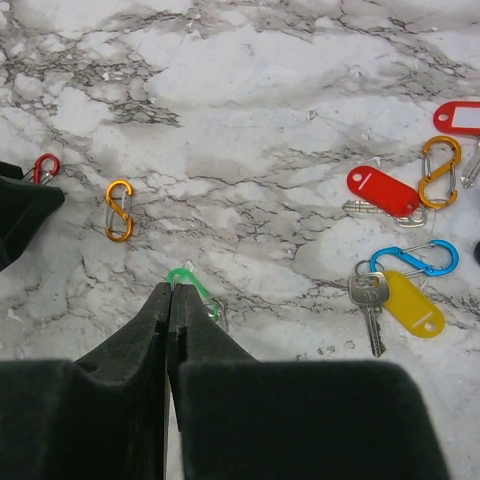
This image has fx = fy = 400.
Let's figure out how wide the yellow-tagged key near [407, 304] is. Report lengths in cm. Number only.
2.2
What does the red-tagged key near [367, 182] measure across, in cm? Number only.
2.2
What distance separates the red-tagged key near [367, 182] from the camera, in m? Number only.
0.268
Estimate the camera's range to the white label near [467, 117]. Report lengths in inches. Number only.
10.1
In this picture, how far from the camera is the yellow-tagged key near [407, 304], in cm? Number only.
24.2
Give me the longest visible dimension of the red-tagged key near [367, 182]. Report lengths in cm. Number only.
4.8
